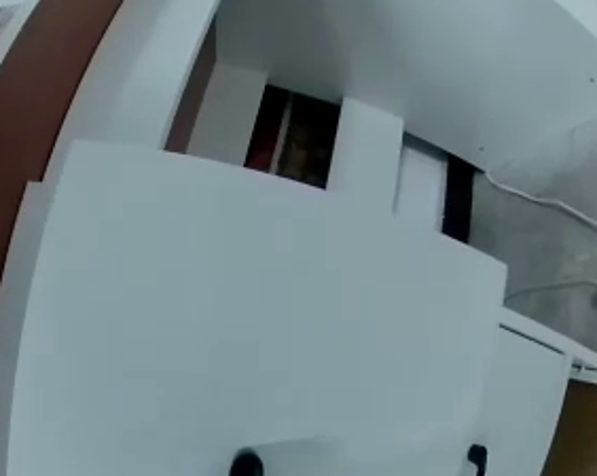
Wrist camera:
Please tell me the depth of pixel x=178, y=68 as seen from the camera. ~23.6 centimeters
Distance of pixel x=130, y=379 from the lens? ~9.0 centimeters
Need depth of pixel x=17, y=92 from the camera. ~15.0 centimeters
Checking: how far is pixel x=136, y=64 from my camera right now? ~23.0 centimeters
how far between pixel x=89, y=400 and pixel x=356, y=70 ~74.8 centimeters
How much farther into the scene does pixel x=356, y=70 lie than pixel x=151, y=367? ~59.3 centimeters
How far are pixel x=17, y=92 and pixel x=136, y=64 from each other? ~9.8 centimeters
